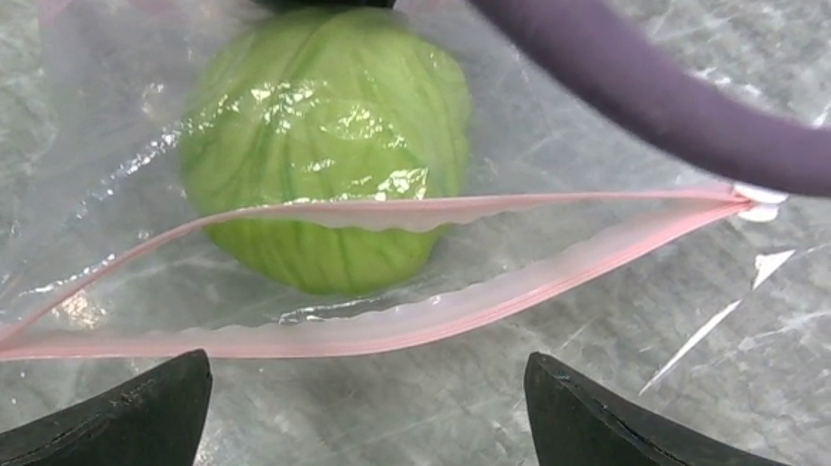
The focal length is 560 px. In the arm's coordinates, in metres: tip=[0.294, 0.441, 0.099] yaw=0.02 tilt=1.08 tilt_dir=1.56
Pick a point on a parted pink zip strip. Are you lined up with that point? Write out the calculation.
Parted pink zip strip: pixel (219, 343)
Spot straight below the gripper: (362, 383)
Offset right in the image: about -0.058 m
Offset up in the image: about 0.015 m
Image right, in the arm's axes = (cos(yaw), sin(yaw)) = (cos(0.02), sin(0.02)) = (1.000, 0.020)
Image up, in the arm's axes = (-sin(yaw), cos(yaw)) = (-0.020, 1.000)
Move = offset right * image right + offset up * image up = -0.058 * (1.000, 0.020) + 0.015 * (-0.020, 1.000) = (-0.058, 0.014) m
New position = tip + move = (0.294, 0.441) + (-0.058, 0.014) = (0.236, 0.455) m
Length of the move = sqrt((-0.058)^2 + 0.014^2) = 0.060 m
Lined up (within 0.02 m)? 0.060 >= 0.02, so no
